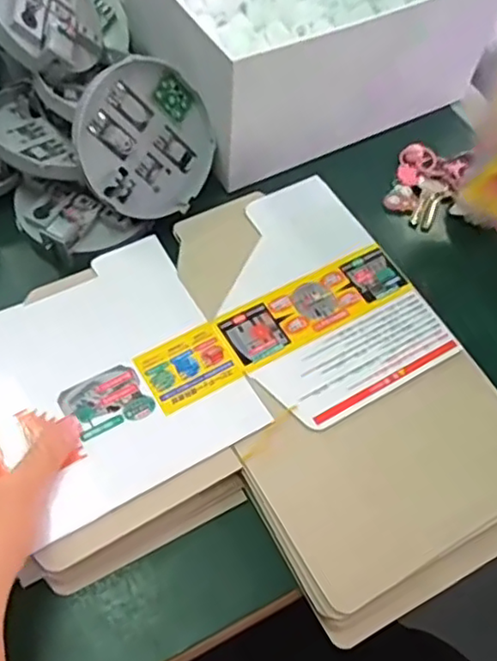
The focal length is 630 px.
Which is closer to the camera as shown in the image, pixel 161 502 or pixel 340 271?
pixel 161 502

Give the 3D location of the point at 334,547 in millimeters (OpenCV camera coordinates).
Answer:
(49, 126, 357)

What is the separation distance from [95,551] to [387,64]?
0.491 meters

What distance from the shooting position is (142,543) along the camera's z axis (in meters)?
0.357

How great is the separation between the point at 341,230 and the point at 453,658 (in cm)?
35.0

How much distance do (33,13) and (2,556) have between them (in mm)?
363

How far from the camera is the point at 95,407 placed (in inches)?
14.72

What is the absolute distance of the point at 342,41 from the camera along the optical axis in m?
0.598

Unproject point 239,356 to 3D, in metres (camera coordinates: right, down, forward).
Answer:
(-0.006, 0.017, 0.403)

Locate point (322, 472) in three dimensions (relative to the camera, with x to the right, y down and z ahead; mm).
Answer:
(44, 86, 374)

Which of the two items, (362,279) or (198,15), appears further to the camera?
(198,15)

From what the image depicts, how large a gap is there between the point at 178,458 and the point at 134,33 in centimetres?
37.6

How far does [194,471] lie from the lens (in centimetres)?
36.5

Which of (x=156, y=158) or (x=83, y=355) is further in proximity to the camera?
(x=156, y=158)

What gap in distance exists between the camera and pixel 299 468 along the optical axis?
0.370 metres

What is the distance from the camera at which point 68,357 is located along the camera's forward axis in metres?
0.395

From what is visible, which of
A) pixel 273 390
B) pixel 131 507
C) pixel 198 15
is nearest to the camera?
pixel 131 507

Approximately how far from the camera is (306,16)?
23.24 inches

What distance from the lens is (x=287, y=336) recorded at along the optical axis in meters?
0.413

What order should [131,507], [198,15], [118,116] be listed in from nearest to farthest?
[131,507], [118,116], [198,15]

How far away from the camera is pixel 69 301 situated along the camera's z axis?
417 millimetres

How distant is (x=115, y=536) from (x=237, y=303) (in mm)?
169
